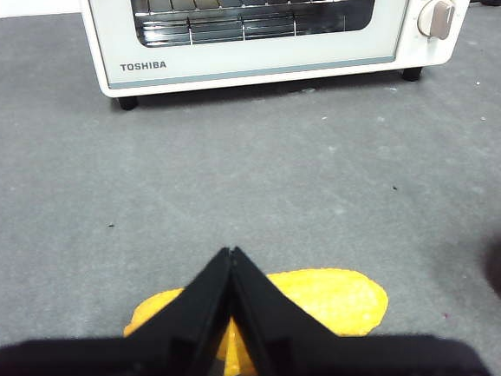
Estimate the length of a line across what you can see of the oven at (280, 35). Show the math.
Physical size: about 35.8 cm
Opposite edges: (87, 35), (457, 35)
Size in pixels = 457 - 87 = 370 px
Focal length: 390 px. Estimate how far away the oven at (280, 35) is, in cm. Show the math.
Distance = focal length * physical size / size in pixels = 390 * 35.8 / 370 = 37.7 cm
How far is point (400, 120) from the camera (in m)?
0.39
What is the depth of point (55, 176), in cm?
33.3
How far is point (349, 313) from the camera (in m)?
0.19
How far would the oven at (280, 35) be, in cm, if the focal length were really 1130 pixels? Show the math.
Distance = focal length * physical size / size in pixels = 1130 * 35.8 / 370 = 109.3 cm
